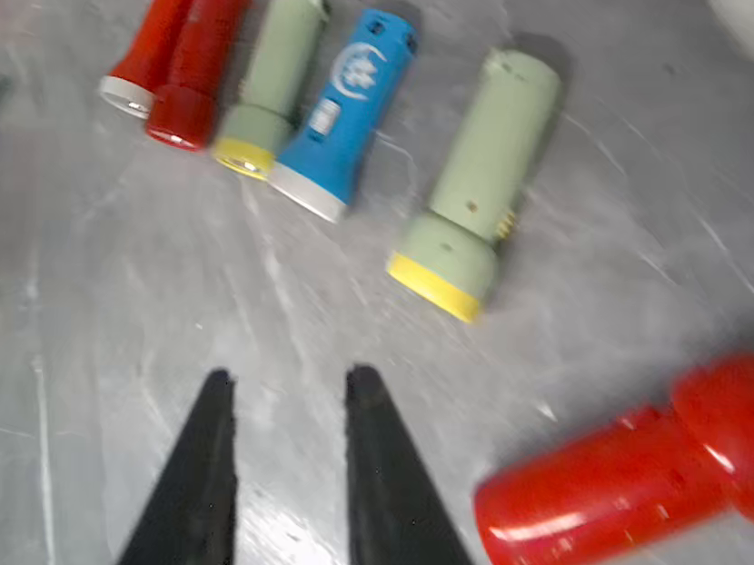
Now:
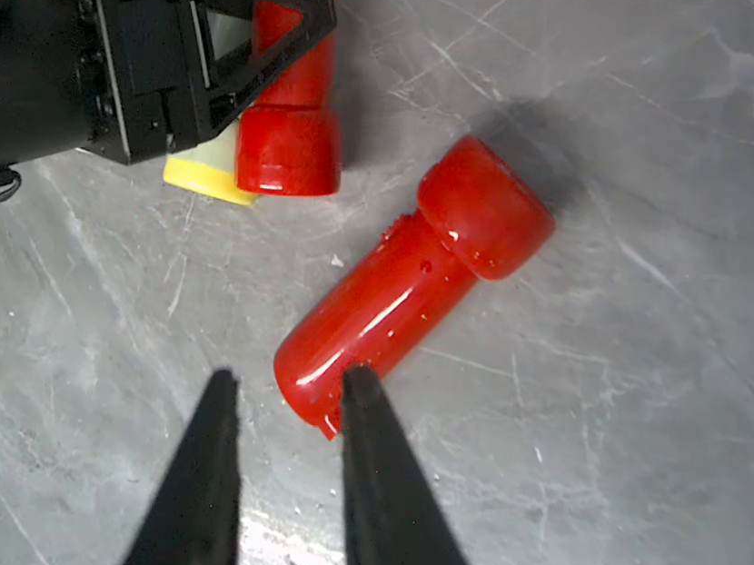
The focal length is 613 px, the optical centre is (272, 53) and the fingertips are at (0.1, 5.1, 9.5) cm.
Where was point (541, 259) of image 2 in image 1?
out of view
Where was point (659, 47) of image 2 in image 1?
out of view
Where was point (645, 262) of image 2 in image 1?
out of view
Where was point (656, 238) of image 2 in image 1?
out of view
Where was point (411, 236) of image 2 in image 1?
[660, 436]
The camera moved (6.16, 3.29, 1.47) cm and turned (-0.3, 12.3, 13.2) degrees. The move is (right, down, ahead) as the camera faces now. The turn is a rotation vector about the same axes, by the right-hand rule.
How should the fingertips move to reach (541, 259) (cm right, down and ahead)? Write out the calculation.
Match in image 1: out of view, so can't triangulate
Depth ≈ 24.0 cm
Right of the camera ≈ 10.5 cm
Down from the camera ≈ 7.6 cm
Offset = (right, down, depth) - fingertips = (10.5, 7.6, 24.0) - (0.1, 5.1, 9.5) = (10.4, 2.5, 14.5) cm
Between the fingers? no
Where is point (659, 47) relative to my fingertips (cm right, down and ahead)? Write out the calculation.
Match in image 1: out of view, so can't triangulate
Depth ≈ 24.1 cm
Right of the camera = (x - centre x) · depth / focal length = (659 - 272) · 24.1 / 613 = 15.2 cm
Down from the camera = (y - centre y) · depth / focal length = (47 - 53) · 24.1 / 613 = -0.2 cm
Offset = (right, down, depth) - fingertips = (15.2, -0.2, 24.1) - (0.1, 5.1, 9.5) = (15.1, -5.3, 14.6) cm
Between the fingers? no
